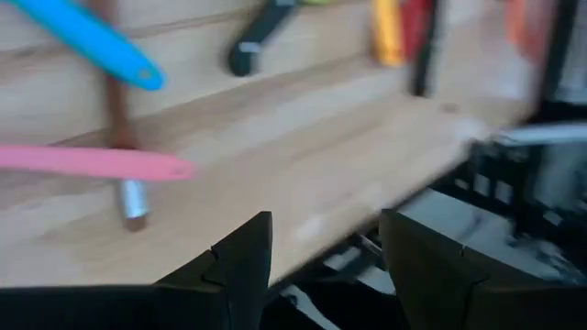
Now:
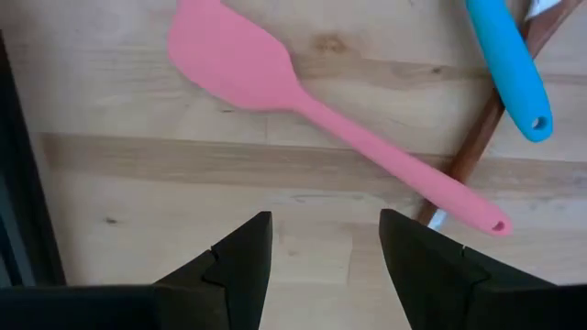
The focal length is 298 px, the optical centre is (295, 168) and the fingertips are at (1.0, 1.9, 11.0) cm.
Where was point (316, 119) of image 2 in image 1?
out of view
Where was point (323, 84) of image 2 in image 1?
out of view
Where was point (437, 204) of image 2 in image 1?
[120, 178]
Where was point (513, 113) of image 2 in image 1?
[118, 73]
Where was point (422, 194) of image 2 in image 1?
[102, 176]
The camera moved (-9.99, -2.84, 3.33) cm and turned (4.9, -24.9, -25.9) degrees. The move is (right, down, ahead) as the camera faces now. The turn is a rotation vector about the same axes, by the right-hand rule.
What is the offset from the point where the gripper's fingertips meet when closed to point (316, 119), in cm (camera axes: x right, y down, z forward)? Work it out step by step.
In image 1: out of view, so can't triangulate
Depth: about 15.6 cm
Right of the camera = (x - centre x) * depth / focal length = (316 - 295) * 15.6 / 298 = 1.1 cm
Down from the camera = (y - centre y) * depth / focal length = (119 - 168) * 15.6 / 298 = -2.6 cm
From the fingertips = (right, down, depth) - fingertips = (1.1, -2.6, 15.6) - (1.0, 1.9, 11.0) = (0.1, -4.5, 4.6) cm
If I closed now, would that point be between the fingertips? no
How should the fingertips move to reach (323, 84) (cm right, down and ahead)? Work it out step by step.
In image 1: out of view, so can't triangulate
Depth: about 15.4 cm
Right of the camera = (x - centre x) * depth / focal length = (323 - 295) * 15.4 / 298 = 1.4 cm
Down from the camera = (y - centre y) * depth / focal length = (84 - 168) * 15.4 / 298 = -4.3 cm
From the fingertips = (right, down, depth) - fingertips = (1.4, -4.3, 15.4) - (1.0, 1.9, 11.0) = (0.4, -6.2, 4.4) cm
If I closed now, would that point be between the fingertips? no
